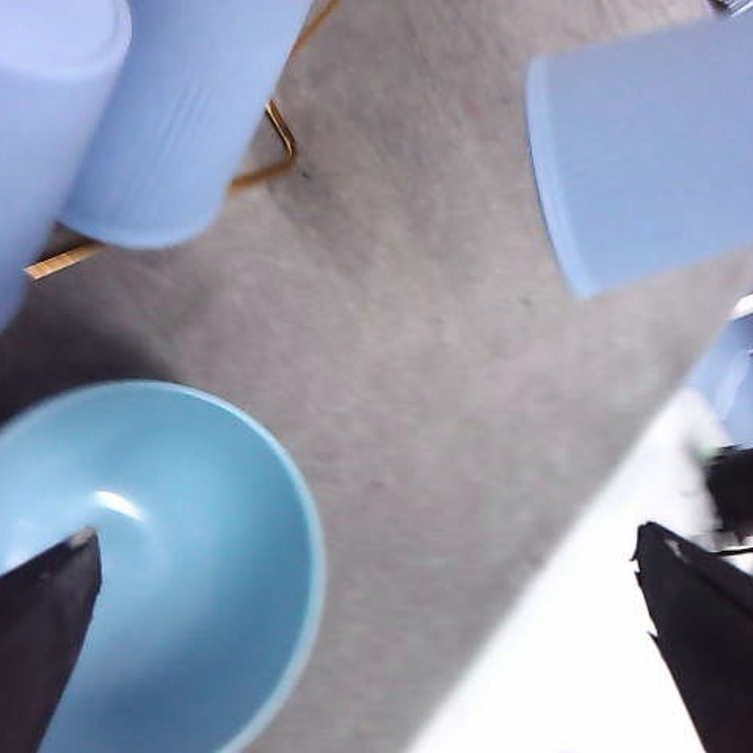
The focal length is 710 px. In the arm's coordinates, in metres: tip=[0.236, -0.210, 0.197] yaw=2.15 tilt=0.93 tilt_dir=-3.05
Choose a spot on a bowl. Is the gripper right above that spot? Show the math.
Bowl: pixel (156, 535)
Where the gripper would land: (119, 632)
Error right in the image ≈ 0.007 m
Error up in the image ≈ 0.034 m
Image right, in the arm's axes = (cos(yaw), sin(yaw)) = (cos(2.15), sin(2.15)) = (-0.547, 0.837)
Image up, in the arm's axes = (-sin(yaw), cos(yaw)) = (-0.837, -0.547)
Move = error right * image right + error up * image up = 0.007 * (-0.547, 0.837) + 0.034 * (-0.837, -0.547) = (-0.032, -0.013) m
Target = tip + move = (0.236, -0.210) + (-0.032, -0.013) = (0.204, -0.223) m
Distance to move = sqrt((-0.032)^2 + (-0.013)^2) = 0.035 m
Lined up (within 0.02 m)? 0.035 >= 0.02, so no
